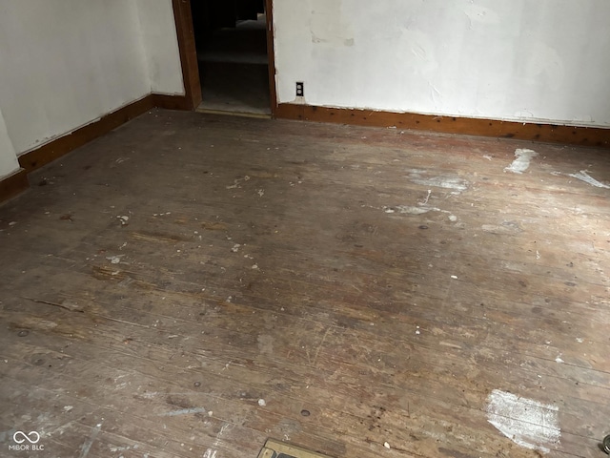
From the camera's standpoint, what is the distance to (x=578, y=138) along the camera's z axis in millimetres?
3506

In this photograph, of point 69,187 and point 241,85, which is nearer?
point 69,187

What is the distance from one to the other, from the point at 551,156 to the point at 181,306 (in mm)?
2813

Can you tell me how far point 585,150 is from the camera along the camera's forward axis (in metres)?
3.44

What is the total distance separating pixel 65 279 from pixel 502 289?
6.75ft

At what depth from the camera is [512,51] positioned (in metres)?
3.39

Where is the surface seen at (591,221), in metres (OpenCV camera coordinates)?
(1.60, -0.04, 2.59)

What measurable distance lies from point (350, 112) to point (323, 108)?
0.24 m

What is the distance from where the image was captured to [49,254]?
241cm

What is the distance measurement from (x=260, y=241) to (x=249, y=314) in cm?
57

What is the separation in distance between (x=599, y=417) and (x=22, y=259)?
2610mm

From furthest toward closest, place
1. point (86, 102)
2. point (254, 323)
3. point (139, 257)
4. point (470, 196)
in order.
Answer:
point (86, 102), point (470, 196), point (139, 257), point (254, 323)

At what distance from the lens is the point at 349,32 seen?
370 cm

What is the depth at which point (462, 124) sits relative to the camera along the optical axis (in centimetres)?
375

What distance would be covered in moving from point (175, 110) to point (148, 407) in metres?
3.41

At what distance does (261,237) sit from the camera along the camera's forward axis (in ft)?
8.28

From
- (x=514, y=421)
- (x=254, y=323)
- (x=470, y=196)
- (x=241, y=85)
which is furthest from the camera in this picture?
(x=241, y=85)

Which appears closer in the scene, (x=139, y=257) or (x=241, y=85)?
(x=139, y=257)

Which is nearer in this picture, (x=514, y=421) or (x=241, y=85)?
(x=514, y=421)

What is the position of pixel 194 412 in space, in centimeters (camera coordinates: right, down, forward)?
(-37, 62, 158)

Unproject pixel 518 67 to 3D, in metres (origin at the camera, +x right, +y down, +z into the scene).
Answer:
(1.58, -1.20, 3.43)

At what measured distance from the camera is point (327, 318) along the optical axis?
1967mm

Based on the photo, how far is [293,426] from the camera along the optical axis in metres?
1.52
